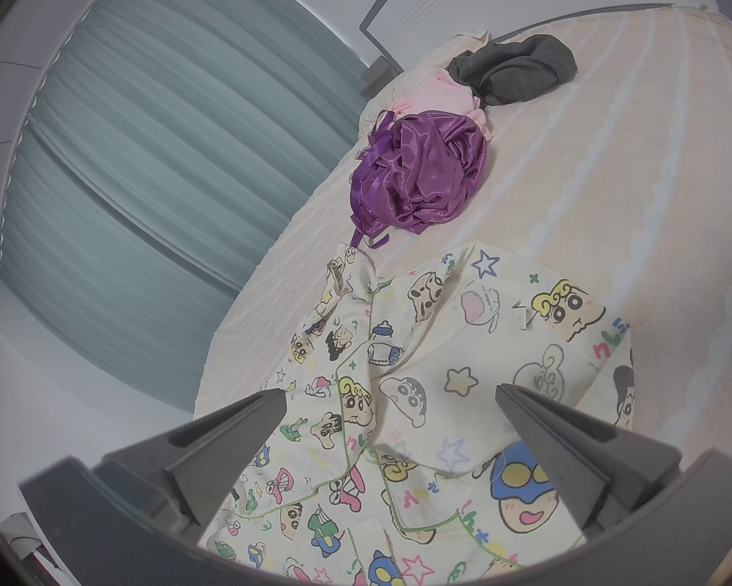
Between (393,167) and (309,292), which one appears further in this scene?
(309,292)

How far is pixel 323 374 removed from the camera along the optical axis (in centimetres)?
28.6

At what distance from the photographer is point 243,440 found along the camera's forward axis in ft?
0.222

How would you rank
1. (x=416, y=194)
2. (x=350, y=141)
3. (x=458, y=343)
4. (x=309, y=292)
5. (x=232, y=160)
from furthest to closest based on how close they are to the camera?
(x=350, y=141), (x=232, y=160), (x=309, y=292), (x=416, y=194), (x=458, y=343)

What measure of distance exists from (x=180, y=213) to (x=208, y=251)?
1.003ft

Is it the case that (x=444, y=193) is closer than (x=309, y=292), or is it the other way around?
(x=444, y=193)

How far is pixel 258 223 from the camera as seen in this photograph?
1.389 meters

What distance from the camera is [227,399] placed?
1.790ft

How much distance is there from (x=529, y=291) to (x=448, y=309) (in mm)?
71

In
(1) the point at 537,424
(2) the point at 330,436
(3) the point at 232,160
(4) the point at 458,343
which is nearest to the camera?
(1) the point at 537,424

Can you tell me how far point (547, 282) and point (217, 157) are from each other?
5.343ft

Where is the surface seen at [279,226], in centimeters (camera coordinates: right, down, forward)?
(-57.0, -42.9, 143.7)

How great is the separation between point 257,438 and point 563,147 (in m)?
0.338

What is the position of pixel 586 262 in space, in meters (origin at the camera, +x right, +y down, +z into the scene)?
(0.154, -0.019, 0.119)

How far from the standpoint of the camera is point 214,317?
157.1 cm

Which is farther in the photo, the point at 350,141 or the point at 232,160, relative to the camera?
the point at 350,141

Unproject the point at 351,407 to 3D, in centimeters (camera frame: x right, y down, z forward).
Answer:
(-1.4, 10.1, 19.5)

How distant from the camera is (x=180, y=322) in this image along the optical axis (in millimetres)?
1497

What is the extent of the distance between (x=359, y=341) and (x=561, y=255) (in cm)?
20.8

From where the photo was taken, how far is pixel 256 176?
49.20 inches

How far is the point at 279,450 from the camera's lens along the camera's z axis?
0.270 m

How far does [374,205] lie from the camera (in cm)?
30.4

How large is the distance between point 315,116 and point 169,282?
4.835 ft
